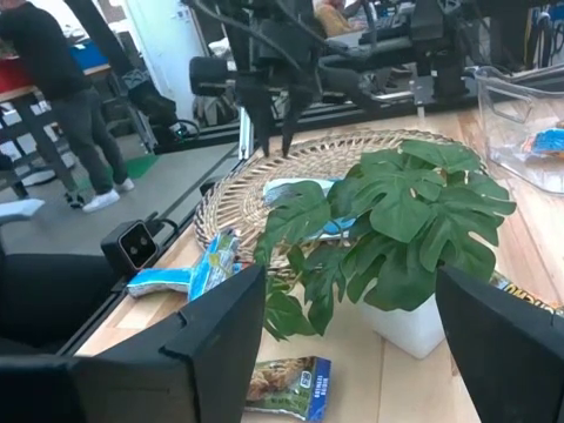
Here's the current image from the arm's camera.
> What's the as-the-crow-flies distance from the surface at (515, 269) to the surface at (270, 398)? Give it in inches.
Somewhere around 8.6 in.
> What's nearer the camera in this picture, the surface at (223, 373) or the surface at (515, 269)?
That's the surface at (223, 373).
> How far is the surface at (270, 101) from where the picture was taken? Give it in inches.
Maybe 17.8 in.
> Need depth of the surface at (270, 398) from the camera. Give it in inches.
The surface at (270, 398) sits about 9.8 in away.
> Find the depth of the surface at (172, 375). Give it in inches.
The depth is 2.1 in.
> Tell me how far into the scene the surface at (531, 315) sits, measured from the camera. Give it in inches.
Looks like 2.7 in.
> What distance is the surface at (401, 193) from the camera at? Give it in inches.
The surface at (401, 193) sits about 7.4 in away.
